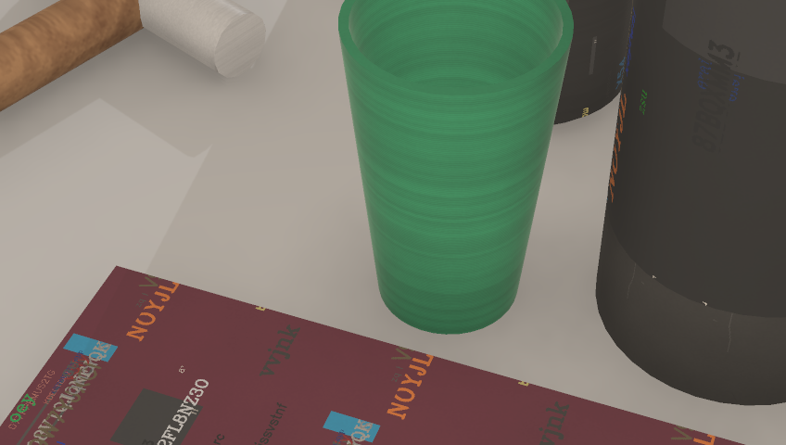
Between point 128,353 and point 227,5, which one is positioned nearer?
point 128,353

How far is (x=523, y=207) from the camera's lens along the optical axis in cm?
43.0

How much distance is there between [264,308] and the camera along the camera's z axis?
45.4 cm

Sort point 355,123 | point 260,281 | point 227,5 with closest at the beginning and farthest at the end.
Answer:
point 355,123
point 260,281
point 227,5

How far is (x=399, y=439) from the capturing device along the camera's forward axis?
417 mm

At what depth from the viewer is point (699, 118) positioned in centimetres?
37.7

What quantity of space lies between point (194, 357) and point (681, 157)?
15.8 centimetres

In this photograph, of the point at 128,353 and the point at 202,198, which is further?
the point at 202,198

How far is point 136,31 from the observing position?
57.2cm

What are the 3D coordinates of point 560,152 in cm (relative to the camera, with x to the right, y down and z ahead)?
(6.1, -2.5, 52.6)

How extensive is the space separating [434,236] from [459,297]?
3.0 cm

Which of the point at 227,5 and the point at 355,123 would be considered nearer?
the point at 355,123

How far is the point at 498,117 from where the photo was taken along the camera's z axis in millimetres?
391

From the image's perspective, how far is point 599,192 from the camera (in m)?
0.51

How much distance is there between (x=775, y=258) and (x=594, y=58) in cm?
13.9

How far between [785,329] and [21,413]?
22.4 cm

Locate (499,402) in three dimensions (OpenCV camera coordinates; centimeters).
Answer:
(3.1, 5.3, 42.7)

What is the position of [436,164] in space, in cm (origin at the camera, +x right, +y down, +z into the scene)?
(1.2, -1.6, 40.3)

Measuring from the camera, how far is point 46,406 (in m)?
0.43

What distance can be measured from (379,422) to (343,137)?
0.471 ft

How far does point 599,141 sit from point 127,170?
17.2cm

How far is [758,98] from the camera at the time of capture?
0.36 meters

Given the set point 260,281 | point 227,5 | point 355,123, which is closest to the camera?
point 355,123
